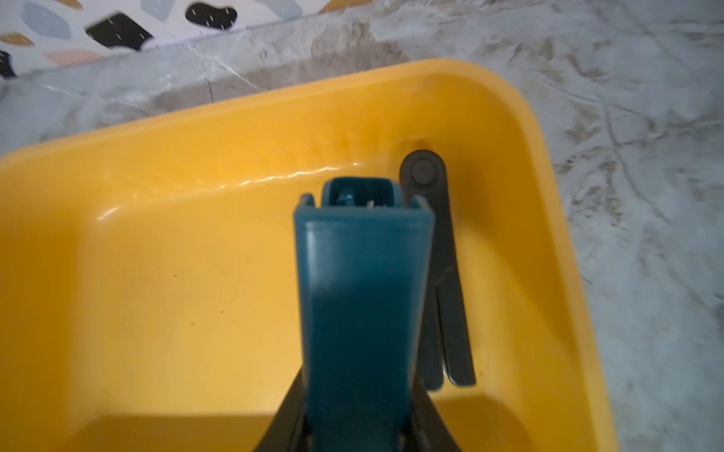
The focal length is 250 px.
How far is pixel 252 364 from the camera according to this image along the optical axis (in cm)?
19.1

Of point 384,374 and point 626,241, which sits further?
point 626,241

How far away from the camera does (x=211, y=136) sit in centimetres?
16.8

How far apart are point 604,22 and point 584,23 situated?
0.046 feet

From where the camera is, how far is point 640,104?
0.606 feet

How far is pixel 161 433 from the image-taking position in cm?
19.4

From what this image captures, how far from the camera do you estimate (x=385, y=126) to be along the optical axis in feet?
0.55

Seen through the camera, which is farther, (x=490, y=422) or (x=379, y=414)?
(x=490, y=422)

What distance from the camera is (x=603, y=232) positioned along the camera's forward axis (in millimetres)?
177

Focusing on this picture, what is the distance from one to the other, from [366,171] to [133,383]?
0.24m

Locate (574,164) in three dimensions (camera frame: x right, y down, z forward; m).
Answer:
(0.159, -0.041, 0.185)

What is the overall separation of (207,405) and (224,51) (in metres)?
0.29

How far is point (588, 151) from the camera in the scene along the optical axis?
185mm

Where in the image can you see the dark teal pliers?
(360,293)

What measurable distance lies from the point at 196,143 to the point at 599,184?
285 millimetres

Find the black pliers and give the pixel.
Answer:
[438, 273]

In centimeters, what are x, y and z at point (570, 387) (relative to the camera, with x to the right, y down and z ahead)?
(10.0, 7.1, 11.8)

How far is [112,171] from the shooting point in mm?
192
